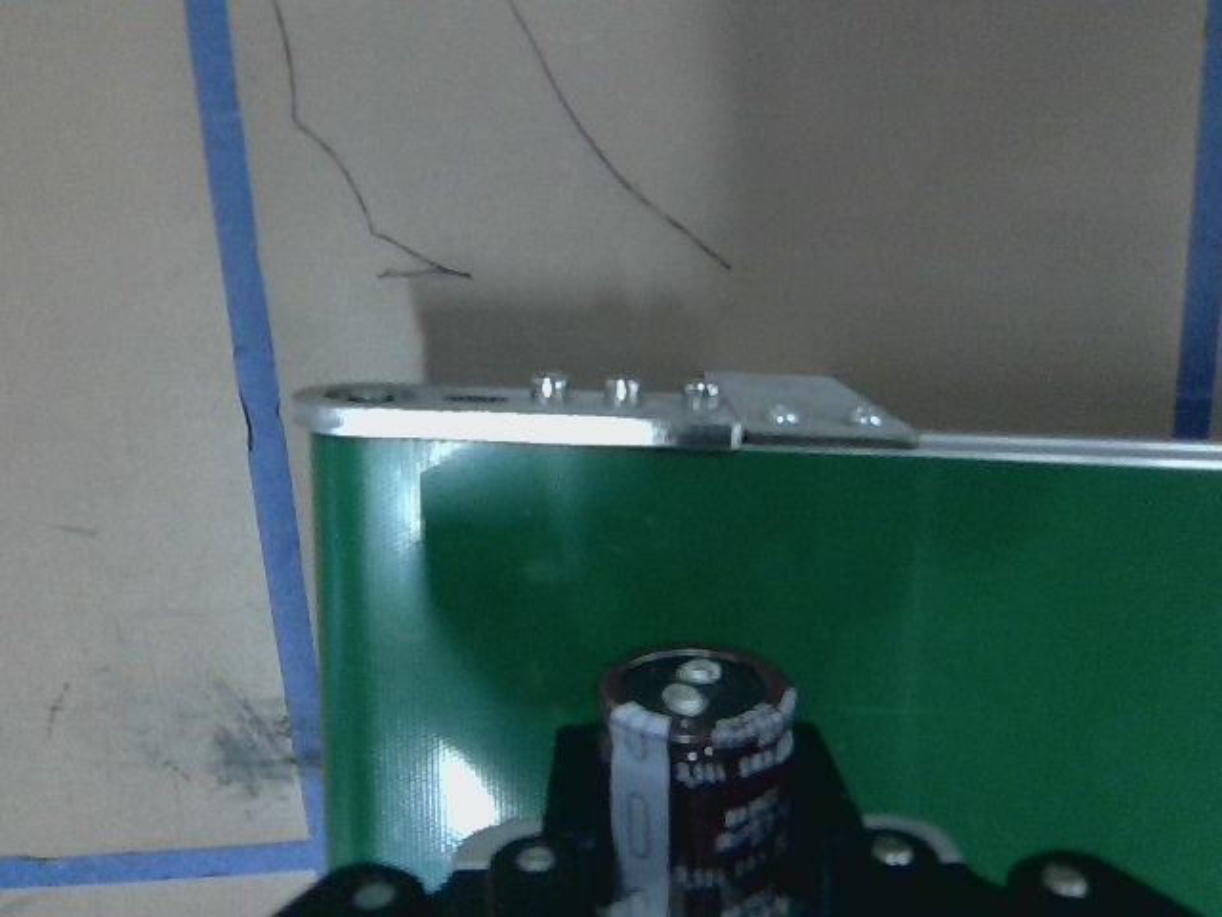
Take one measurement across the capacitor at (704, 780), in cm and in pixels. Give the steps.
Physical size ≈ 2.7 cm
Opposite edges: (610, 780), (791, 780)
Size in the image = 791 - 610 = 181 px
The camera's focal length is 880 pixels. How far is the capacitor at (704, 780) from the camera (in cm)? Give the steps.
Distance = focal length × physical size / size in the image = 880 × 2.7 / 181 = 13.1 cm
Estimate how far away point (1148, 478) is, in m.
0.16
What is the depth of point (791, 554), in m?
0.17
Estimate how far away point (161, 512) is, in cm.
23.5
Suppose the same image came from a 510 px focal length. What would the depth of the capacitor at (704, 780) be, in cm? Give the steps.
Distance = focal length × physical size / size in the image = 510 × 2.7 / 181 = 7.6 cm
